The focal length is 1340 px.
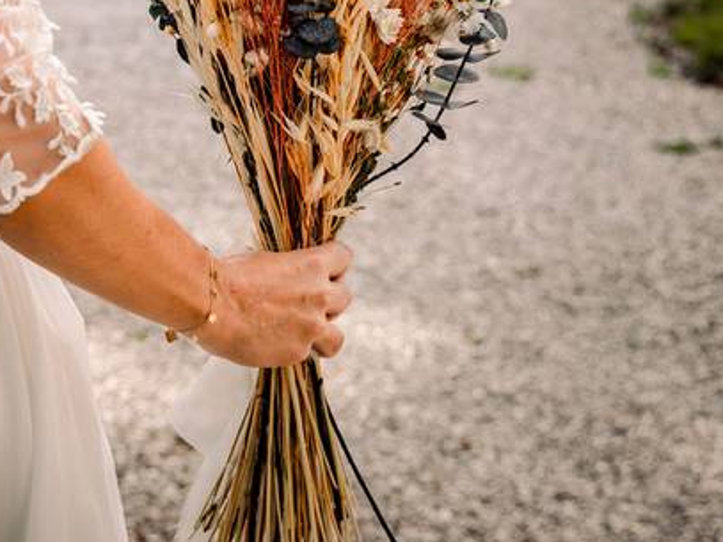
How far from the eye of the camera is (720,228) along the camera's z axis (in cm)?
601

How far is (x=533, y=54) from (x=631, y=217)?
10.2 feet

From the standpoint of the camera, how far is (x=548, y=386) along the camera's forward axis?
179 inches

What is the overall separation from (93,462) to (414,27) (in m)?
0.66

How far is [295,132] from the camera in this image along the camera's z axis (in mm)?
1671

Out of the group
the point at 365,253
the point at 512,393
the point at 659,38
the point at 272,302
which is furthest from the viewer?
the point at 659,38

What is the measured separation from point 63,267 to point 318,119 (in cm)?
47

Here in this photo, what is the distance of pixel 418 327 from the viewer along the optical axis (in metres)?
5.01

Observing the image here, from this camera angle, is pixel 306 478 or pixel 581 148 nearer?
pixel 306 478

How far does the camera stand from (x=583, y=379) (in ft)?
15.1

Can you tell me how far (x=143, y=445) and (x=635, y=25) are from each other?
22.3ft

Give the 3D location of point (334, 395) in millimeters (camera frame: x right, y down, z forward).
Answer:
(-90, 399, 4404)

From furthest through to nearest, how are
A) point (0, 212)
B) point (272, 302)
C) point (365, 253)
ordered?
1. point (365, 253)
2. point (272, 302)
3. point (0, 212)

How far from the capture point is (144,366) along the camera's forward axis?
180 inches

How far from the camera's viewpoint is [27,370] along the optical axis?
4.96ft

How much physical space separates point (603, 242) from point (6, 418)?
4637 mm

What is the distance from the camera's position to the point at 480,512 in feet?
12.4

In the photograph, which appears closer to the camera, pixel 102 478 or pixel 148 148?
pixel 102 478

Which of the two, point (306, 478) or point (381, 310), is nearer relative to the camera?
point (306, 478)

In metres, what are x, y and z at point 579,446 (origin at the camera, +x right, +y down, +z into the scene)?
(0.64, 0.52, 4.15)

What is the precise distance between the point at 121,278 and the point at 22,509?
1.07 ft

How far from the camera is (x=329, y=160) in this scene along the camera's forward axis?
1.71 metres

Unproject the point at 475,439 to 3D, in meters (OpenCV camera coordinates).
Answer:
(0.34, 0.51, 4.19)
